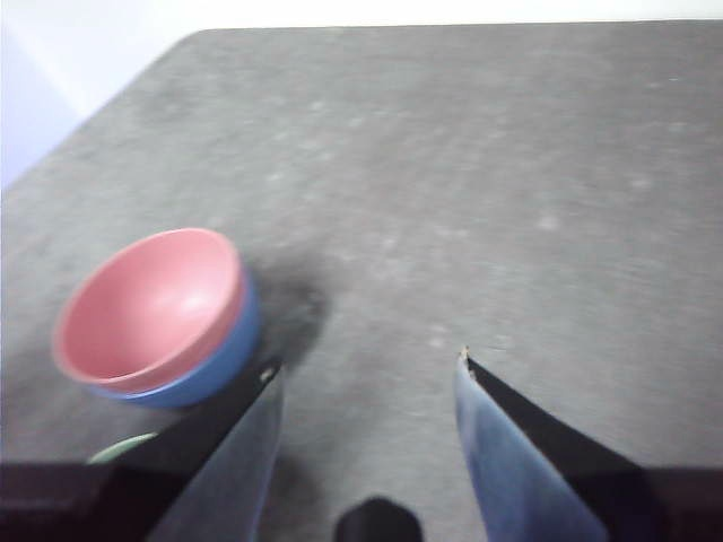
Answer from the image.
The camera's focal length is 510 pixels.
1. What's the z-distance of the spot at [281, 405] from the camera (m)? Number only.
0.119
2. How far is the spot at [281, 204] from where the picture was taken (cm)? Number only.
56.9
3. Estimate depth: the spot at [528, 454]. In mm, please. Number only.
86
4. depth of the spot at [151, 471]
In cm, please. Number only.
6.6
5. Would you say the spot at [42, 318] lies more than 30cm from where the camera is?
Yep
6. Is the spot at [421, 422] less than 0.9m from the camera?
Yep
